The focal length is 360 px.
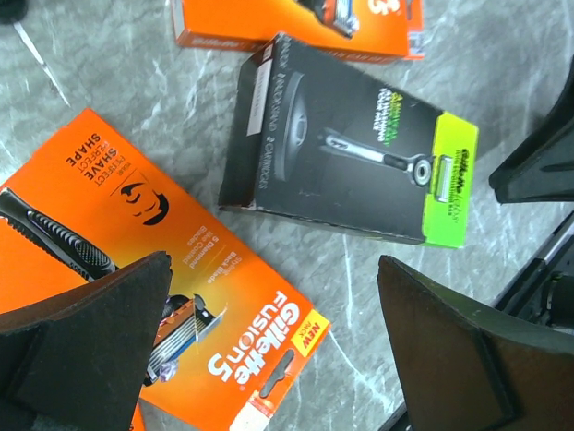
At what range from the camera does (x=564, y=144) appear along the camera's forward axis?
0.806 ft

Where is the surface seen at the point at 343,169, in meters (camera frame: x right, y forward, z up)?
(0.034, 0.217, 0.028)

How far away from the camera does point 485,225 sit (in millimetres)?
383

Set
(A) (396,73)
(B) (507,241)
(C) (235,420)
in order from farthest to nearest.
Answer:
(B) (507,241) → (A) (396,73) → (C) (235,420)

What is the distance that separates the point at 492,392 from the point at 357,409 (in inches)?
10.66

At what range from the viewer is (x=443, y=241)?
0.872ft

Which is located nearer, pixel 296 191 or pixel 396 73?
pixel 296 191

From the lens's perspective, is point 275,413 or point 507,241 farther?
point 507,241

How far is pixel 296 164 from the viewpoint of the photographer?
200 mm

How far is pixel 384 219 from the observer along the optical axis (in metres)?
0.235

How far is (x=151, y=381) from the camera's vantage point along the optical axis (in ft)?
0.637

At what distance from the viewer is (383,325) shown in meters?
0.313

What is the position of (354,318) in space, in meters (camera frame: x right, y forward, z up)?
(0.056, 0.295, -0.085)

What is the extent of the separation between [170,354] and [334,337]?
0.445 feet

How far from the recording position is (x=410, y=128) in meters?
0.244

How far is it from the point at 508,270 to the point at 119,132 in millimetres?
421

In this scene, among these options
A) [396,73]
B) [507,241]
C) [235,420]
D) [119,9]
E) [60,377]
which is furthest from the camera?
[507,241]

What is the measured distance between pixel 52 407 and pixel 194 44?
0.201 meters

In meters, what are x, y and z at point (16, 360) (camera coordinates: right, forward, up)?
(-0.050, 0.066, -0.027)

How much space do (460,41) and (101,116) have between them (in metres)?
0.333

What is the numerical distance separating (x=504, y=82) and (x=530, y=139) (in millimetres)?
129

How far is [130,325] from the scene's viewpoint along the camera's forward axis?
11.2 cm
